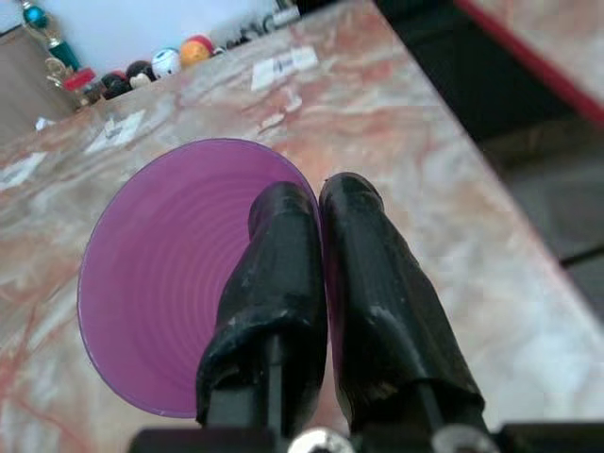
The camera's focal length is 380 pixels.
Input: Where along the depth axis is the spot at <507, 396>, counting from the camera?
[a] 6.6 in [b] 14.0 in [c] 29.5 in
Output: a
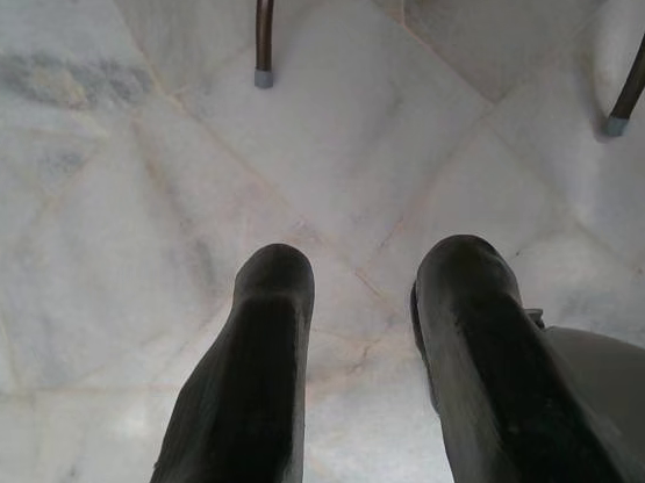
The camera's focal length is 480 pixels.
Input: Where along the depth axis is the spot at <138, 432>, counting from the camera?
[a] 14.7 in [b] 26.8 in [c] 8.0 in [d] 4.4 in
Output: b
